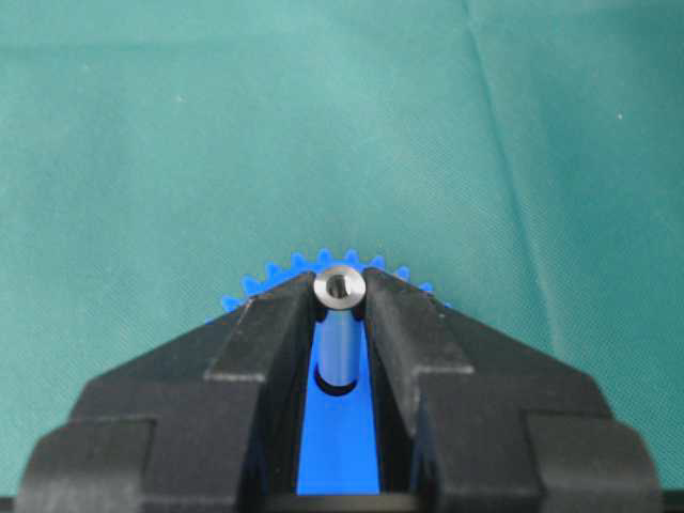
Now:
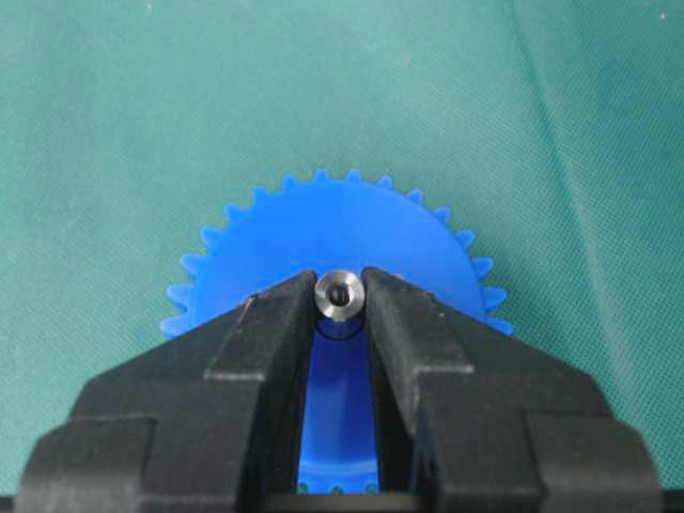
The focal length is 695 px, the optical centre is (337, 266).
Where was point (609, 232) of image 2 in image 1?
[568, 305]
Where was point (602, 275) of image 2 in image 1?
[561, 342]
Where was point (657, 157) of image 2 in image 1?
[611, 241]
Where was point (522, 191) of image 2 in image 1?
[494, 268]
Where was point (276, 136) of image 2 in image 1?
[285, 214]
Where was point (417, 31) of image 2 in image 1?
[408, 126]
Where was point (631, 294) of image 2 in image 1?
[585, 359]
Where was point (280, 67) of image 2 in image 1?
[290, 155]
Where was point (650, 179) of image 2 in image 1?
[604, 259]
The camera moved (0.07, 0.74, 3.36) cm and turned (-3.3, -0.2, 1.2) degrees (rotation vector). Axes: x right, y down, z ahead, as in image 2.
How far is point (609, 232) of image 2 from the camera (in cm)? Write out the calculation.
Same point in image 1: (568, 305)
Lens distortion: small
With the camera's turn undone = (568, 305) rotated by (3.3, 0.2, -1.2) degrees = (571, 260)
Parallax in x = 571 - 609 = -38 px
Pixels from centre = 571 - 337 = 234 px
Depth = (focal length × move right - pixels from centre × move ahead) / parallax = (695 × 0.07 - 234 × 3.36) / (-38) = (48.65 - 786.24) / (-38) = -737.59 / (-38) = 19.4 cm
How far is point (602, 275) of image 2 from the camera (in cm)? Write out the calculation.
Same point in image 1: (561, 342)
Lens distortion: small
With the camera's turn undone = (561, 342) rotated by (3.3, 0.2, -1.2) degrees = (564, 297)
Parallax in x = 564 - 602 = -38 px
Pixels from centre = 564 - 337 = 227 px
Depth = (focal length × move right - pixels from centre × move ahead) / parallax = (695 × 0.07 - 227 × 3.36) / (-38) = (48.65 - 762.72) / (-38) = -714.07 / (-38) = 18.8 cm
